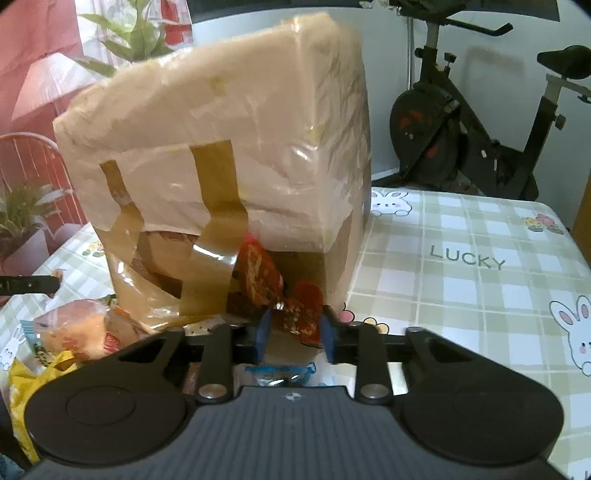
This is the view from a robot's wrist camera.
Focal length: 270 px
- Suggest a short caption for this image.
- Gripper facing a torn, taped package
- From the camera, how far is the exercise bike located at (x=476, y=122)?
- about 82.1 centimeters
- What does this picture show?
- A torn, tape-patched package and some snack packets sit on a table with a patterned cover, with a black gripper in front and an exercise bike behind.
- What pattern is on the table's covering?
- It has a pale green and white check with cartoon rabbits and flowers.
